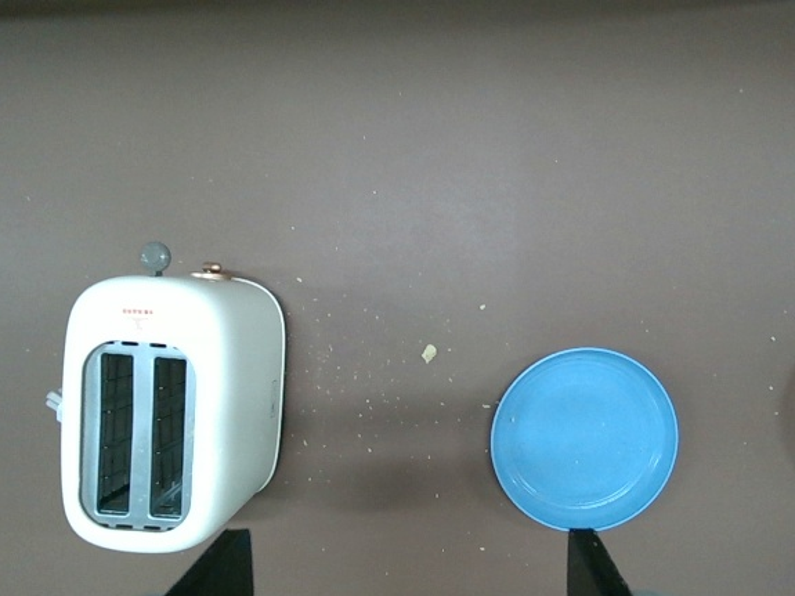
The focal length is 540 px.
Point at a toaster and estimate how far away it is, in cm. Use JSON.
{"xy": [169, 407], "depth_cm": 43.0}
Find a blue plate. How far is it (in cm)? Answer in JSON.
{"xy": [584, 434], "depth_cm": 57.7}
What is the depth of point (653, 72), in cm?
55.4
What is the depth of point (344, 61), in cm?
54.9
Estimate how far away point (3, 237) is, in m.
0.557
